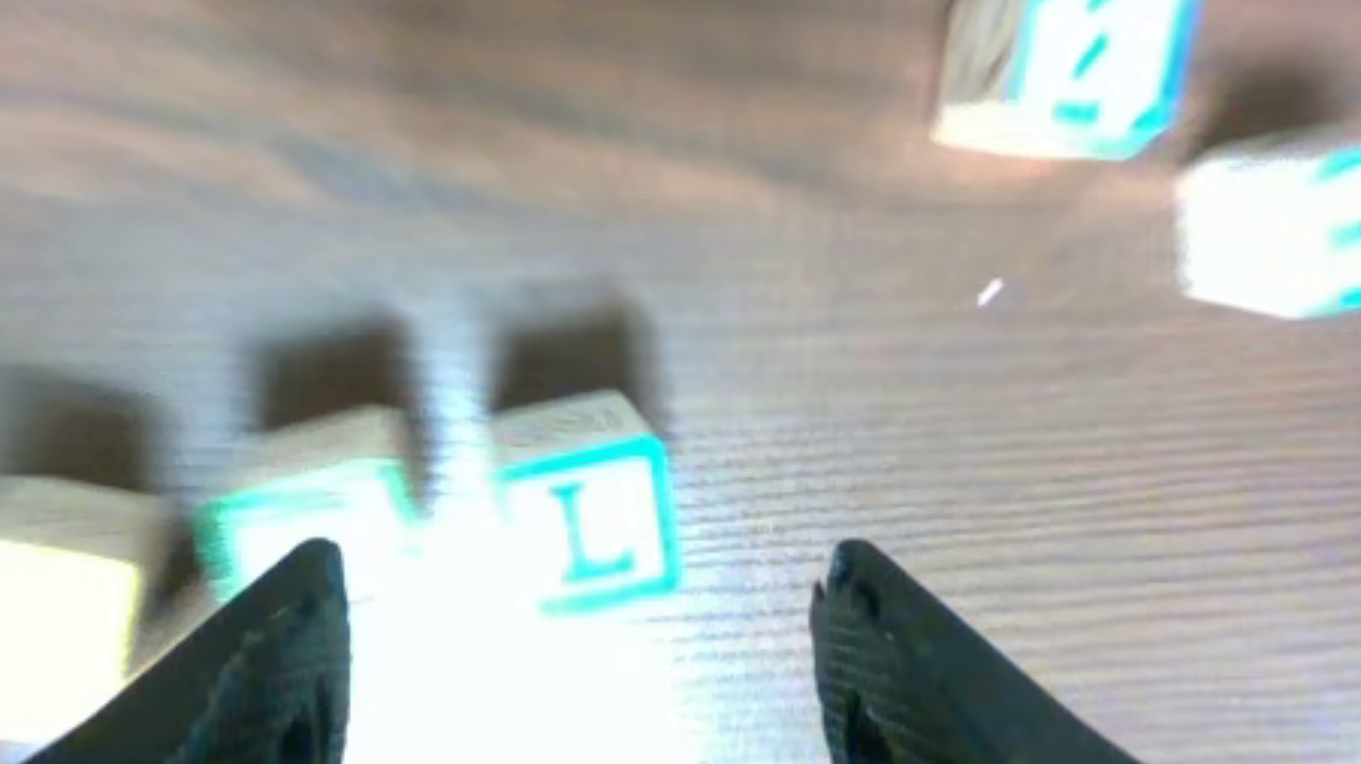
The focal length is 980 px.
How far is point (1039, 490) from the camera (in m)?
0.19
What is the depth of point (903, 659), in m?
0.07
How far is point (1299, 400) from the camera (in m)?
0.20
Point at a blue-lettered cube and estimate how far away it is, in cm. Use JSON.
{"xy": [583, 481], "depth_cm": 15.0}
